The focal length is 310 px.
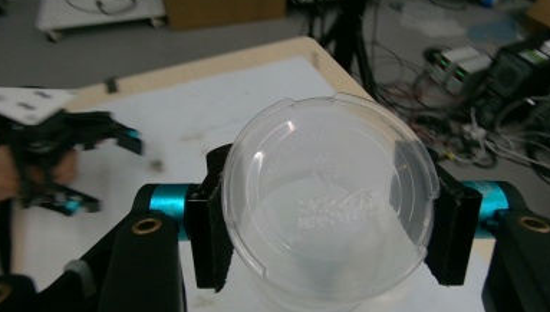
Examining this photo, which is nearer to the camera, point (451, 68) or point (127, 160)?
point (127, 160)

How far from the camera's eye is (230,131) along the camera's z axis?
0.514 m

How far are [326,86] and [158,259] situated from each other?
570 millimetres

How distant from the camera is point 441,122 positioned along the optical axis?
4.743 feet

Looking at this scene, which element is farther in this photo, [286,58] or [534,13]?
[534,13]

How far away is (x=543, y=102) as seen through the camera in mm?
1316

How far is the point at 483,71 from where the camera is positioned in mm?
1483

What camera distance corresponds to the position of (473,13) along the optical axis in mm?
2245

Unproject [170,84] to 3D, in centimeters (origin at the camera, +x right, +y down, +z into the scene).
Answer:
(-20.2, -13.9, 60.7)

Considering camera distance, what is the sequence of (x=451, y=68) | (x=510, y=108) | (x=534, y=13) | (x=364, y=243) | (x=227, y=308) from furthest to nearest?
(x=534, y=13)
(x=451, y=68)
(x=510, y=108)
(x=227, y=308)
(x=364, y=243)

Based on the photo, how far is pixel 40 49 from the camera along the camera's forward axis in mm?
1783

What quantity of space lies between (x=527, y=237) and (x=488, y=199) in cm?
1.7

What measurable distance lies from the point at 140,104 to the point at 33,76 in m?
1.514

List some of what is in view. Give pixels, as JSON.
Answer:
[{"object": "single clear cup", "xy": [329, 202]}]

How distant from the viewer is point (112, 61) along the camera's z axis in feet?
5.711

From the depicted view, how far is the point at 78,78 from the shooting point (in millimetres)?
1639

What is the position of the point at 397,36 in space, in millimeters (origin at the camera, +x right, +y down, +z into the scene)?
(805, -785, 2014)

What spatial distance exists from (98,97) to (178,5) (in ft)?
4.856
